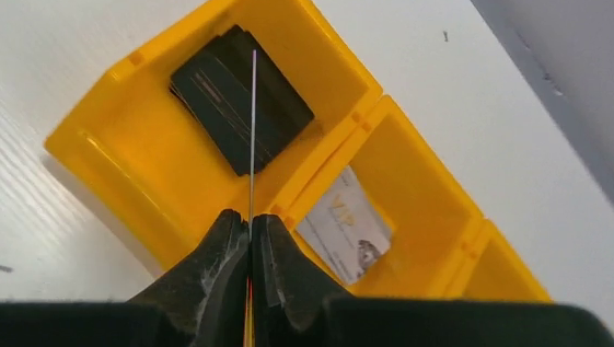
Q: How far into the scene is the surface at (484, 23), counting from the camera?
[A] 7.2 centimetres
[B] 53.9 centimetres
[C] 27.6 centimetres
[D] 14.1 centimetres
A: B
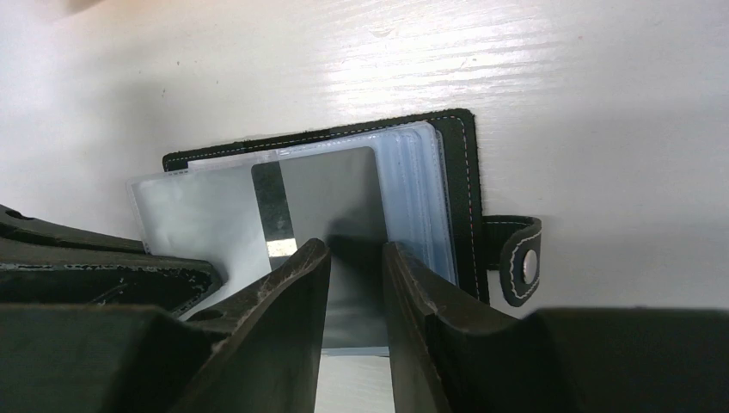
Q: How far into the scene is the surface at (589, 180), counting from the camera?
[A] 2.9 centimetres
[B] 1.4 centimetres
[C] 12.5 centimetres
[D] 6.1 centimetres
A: C
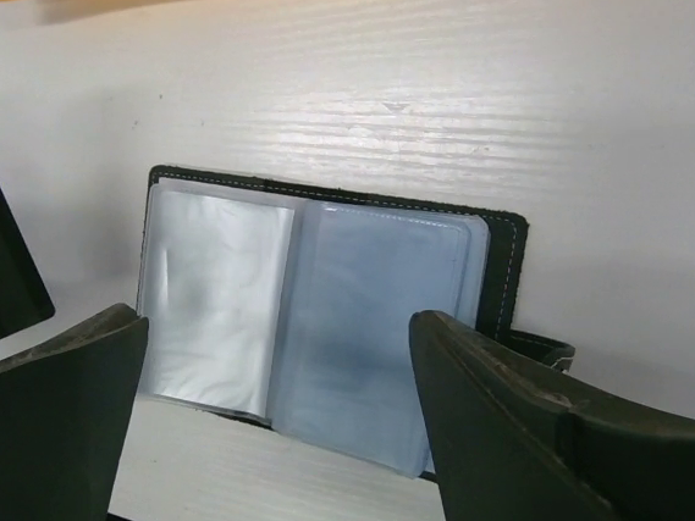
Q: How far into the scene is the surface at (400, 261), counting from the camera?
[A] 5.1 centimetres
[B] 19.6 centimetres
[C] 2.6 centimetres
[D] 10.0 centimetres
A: B
